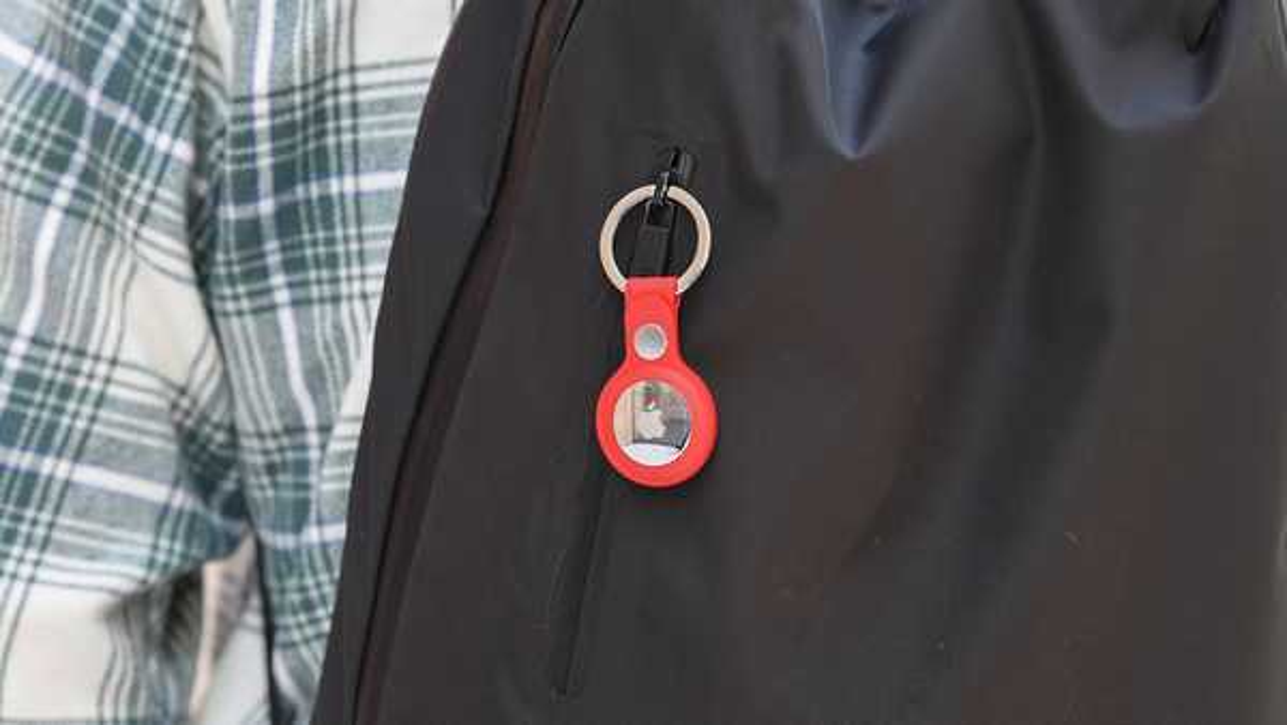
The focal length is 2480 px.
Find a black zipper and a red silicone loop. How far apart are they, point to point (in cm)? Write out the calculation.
Black zipper: at (597, 472), depth ≈ 85.7 cm
Red silicone loop: at (668, 372), depth ≈ 83.1 cm
Gap across the image ≈ 4.2 cm
Depth gap = 85.7 − 83.1 = 2.6 cm
Total distance = √(gap across the image² + depth gap²) = √(4.2² + 2.6²) = 4.9 cm
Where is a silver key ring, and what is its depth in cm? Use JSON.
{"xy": [635, 202], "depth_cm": 84.3}
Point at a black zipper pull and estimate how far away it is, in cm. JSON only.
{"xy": [661, 215], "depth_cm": 84.1}
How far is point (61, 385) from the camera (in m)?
1.00
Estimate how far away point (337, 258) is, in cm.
101.7
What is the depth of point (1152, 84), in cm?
82.8
